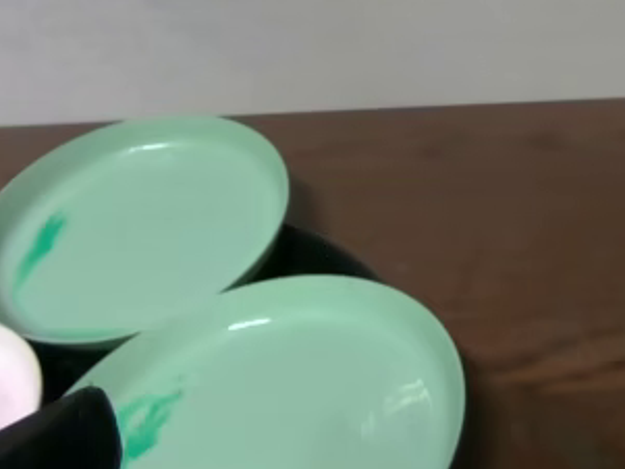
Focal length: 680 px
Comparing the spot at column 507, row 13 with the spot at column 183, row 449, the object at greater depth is the spot at column 507, row 13.
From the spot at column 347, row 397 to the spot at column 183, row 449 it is 2.9 in.
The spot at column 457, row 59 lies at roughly 22.4 in from the camera.
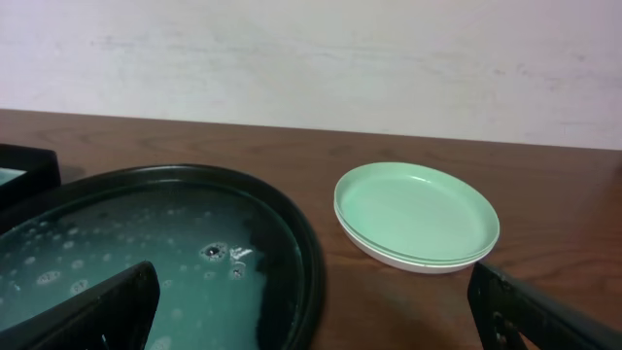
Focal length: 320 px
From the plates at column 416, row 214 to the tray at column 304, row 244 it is 5.9 in.
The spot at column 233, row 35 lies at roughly 21.2 in from the camera.
